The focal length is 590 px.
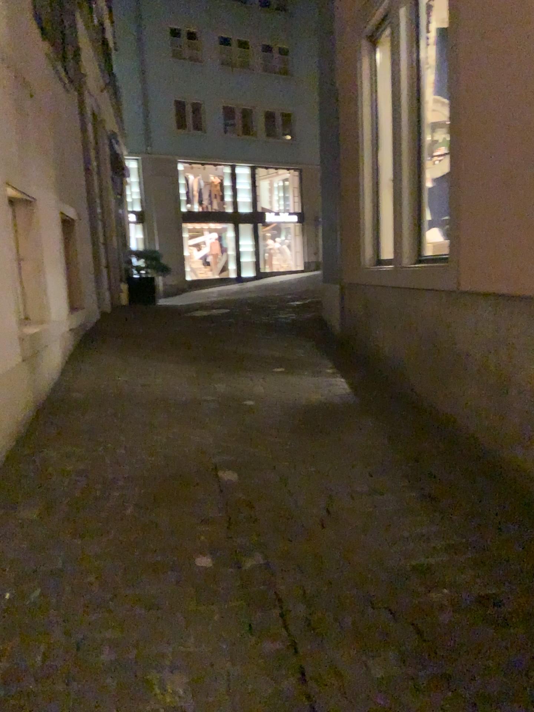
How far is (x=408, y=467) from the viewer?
3.12m

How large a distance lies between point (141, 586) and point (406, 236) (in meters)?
3.21

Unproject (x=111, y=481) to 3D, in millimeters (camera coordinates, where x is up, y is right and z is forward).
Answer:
(-696, -809, 3096)

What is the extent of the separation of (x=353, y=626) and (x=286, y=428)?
186 centimetres

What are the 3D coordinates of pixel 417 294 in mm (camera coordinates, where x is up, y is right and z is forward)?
(366, 1039, 4062)

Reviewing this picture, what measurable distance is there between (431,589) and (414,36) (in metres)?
3.96

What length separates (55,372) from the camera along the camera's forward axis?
490cm

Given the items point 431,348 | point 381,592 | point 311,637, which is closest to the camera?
point 311,637

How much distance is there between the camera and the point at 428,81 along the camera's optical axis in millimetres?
4238

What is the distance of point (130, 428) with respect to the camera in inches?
151

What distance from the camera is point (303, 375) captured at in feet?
16.1

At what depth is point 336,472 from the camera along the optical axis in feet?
10.2

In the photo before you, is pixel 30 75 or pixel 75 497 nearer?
pixel 75 497

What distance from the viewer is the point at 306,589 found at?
219 cm

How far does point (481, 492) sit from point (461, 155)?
184 centimetres

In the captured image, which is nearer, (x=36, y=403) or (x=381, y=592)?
(x=381, y=592)

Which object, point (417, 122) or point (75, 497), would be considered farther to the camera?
point (417, 122)

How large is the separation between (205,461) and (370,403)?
1352mm

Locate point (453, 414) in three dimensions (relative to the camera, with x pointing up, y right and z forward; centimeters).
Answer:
(-39, 111, 351)

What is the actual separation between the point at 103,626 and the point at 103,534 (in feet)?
2.03

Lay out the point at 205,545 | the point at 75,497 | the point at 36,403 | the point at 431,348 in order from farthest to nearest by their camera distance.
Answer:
the point at 36,403
the point at 431,348
the point at 75,497
the point at 205,545

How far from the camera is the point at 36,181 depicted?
459 cm

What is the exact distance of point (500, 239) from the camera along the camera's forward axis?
2.91 metres
